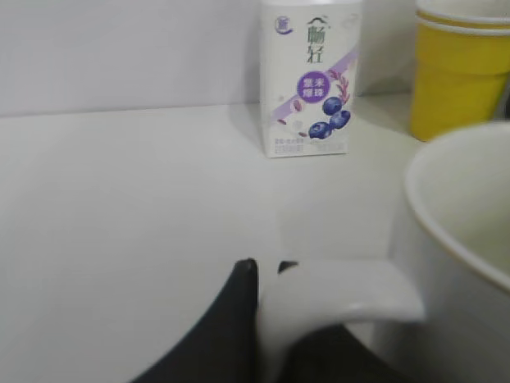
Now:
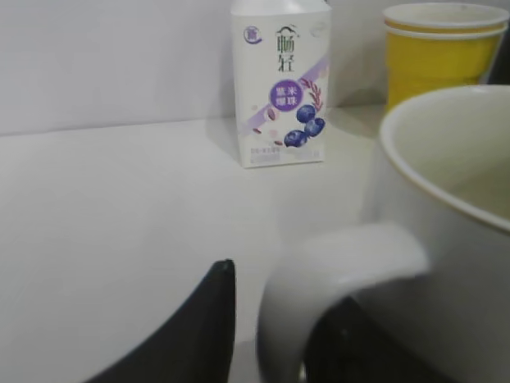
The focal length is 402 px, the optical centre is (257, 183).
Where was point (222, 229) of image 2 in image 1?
[247, 219]
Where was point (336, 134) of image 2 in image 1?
[360, 126]
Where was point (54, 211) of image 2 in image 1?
[84, 194]
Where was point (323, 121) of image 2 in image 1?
[349, 114]
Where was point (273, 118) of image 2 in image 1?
[299, 109]
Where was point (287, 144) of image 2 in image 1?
[311, 136]
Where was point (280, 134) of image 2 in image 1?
[304, 126]
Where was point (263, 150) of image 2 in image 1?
[287, 141]
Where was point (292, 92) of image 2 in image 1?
[319, 83]
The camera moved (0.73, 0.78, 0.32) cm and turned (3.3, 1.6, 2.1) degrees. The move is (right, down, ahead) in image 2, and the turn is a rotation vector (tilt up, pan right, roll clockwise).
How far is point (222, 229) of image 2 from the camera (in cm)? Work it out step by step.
In image 1: (247, 219)
Lens distortion: small
Without the rotation = (247, 219) rotated by (-3.3, -1.6, -2.1) degrees = (237, 243)
Parallax in x = 237 − 222 = 15 px
Pixels from centre = 237 − 257 = -20 px
Depth = (focal length × move right − pixels from centre × move ahead) ÷ parallax = (402 × 0.73 − (-20) × 0.32) ÷ 15 = (293.46 − (-6.4)) ÷ 15 = 299.86 ÷ 15 = 20.0 cm
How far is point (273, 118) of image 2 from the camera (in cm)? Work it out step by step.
In image 1: (299, 109)
Lens distortion: small
Without the rotation = (299, 109) rotated by (-3.3, -1.6, -2.1) degrees = (285, 132)
Parallax in y = 132 − 118 = 14 px
Pixels from centre = 132 − 183 = -51 px
Depth = (focal length × move down − pixels from centre × move ahead) ÷ parallax = (402 × 0.78 − (-51) × 0.32) ÷ 14 = (313.56 − (-16.32)) ÷ 14 = 329.88 ÷ 14 = 23.6 cm
